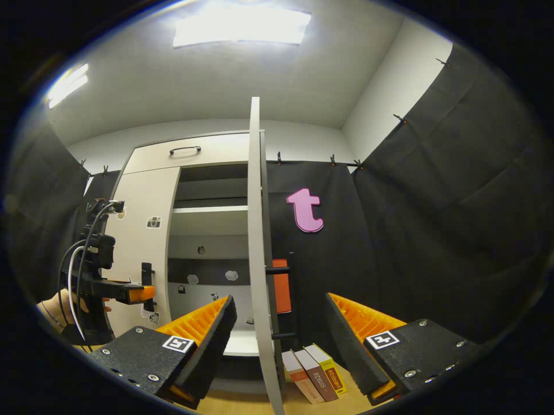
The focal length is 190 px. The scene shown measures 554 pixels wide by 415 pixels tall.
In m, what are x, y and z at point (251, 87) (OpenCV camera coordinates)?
(-0.246, -1.356, 1.446)

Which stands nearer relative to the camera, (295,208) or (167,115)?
(295,208)

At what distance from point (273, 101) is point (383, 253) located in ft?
6.100

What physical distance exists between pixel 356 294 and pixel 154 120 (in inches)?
101.86

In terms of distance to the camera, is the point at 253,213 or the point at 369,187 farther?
the point at 369,187

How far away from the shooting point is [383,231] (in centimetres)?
76.7

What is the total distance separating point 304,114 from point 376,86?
0.930 metres

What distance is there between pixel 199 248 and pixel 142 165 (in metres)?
0.381

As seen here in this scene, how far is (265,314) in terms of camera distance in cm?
13.3

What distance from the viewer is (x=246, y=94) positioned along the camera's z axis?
153.5 cm

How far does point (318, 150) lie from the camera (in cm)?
177.1

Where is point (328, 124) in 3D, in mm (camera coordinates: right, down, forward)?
(631, -1167, 2010)

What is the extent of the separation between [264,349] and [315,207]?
796mm

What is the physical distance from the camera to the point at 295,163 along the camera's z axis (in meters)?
0.982

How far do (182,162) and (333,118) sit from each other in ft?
6.762

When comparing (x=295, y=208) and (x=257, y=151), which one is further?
(x=295, y=208)

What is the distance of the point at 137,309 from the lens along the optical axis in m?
0.244

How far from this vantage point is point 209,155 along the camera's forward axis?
418mm

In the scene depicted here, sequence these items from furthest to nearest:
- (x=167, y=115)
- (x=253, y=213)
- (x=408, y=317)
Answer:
(x=167, y=115) > (x=408, y=317) > (x=253, y=213)

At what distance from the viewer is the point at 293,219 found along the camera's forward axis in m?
0.823

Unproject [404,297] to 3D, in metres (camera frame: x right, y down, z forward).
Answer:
(0.526, 0.417, 0.534)

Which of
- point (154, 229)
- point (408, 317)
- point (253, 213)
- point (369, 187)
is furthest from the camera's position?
point (369, 187)

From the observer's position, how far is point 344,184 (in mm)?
948
